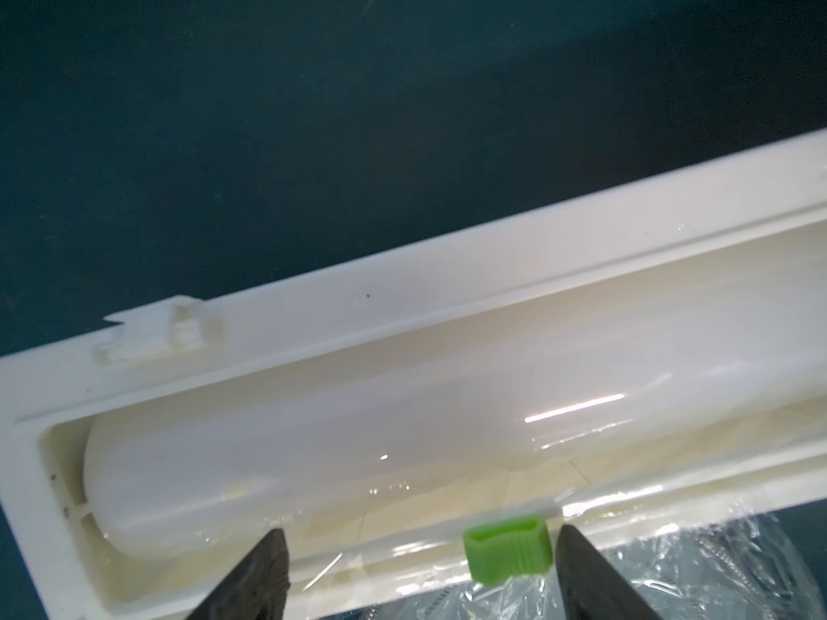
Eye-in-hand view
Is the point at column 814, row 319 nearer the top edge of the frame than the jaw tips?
yes
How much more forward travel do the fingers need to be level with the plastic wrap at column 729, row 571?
0.041 metres
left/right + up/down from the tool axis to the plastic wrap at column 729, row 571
0.154 metres right, then 0.093 metres down
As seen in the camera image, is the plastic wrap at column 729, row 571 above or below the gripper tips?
below
